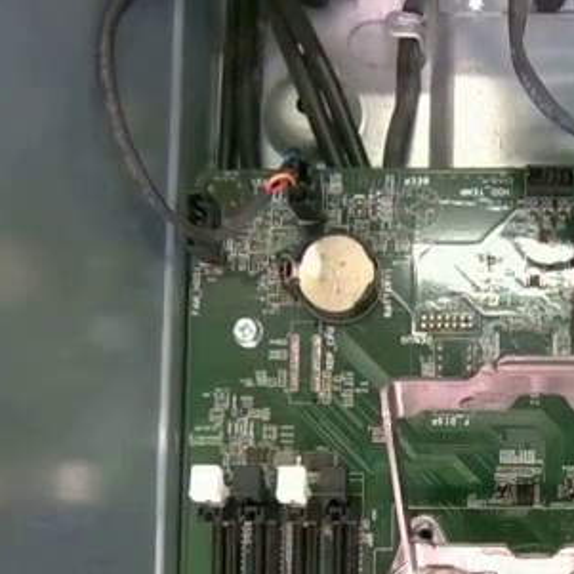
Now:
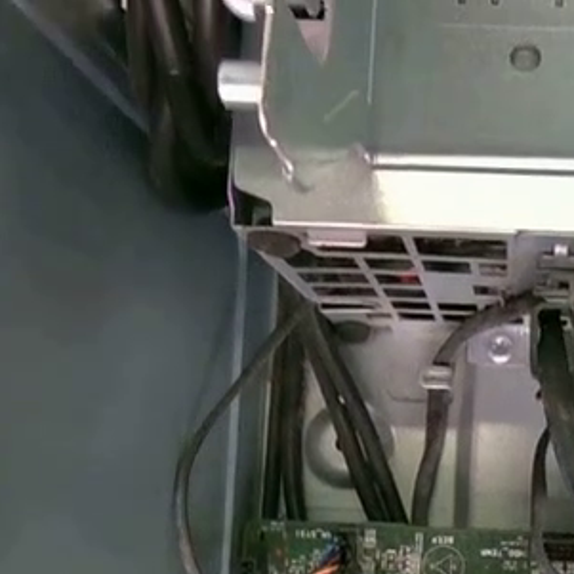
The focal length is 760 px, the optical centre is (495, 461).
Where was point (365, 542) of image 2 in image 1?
[330, 188]
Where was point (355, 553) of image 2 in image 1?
[320, 201]
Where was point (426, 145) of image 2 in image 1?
out of view
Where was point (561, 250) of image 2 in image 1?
out of view
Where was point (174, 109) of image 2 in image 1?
out of view
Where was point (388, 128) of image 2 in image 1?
out of view
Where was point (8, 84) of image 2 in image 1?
out of view
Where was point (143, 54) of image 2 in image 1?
out of view
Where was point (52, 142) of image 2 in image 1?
out of view
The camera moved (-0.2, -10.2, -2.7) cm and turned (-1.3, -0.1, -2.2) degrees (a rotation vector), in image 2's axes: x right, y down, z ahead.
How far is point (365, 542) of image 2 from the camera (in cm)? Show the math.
Same point in image 1: (330, 188)
Lens distortion: small
Without the rotation = (330, 188) rotated by (1.3, 0.1, 2.2) degrees = (341, 162)
Disparity in y = 162 − 542 = -380 px
Pixels from centre = 162 − 461 = -299 px
Depth = (focal length × move down − pixels from centre × move ahead) ÷ disparity = (760 × (-10.2) − (-299) × (-2.7)) ÷ (-380) = (-7752 − 807.3) ÷ (-380) = -8559.3 ÷ (-380) = 22.5 cm
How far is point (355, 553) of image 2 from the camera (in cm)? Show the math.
Same point in image 1: (320, 201)
Lens distortion: small
Without the rotation = (320, 201) rotated by (1.3, 0.1, 2.2) degrees = (330, 175)
Disparity in y = 175 − 553 = -378 px
Pixels from centre = 175 − 461 = -286 px
Depth = (focal length × move down − pixels from centre × move ahead) ÷ disparity = (760 × (-10.2) − (-286) × (-2.7)) ÷ (-378) = (-7752 − 772.2) ÷ (-378) = -8524.2 ÷ (-378) = 22.6 cm
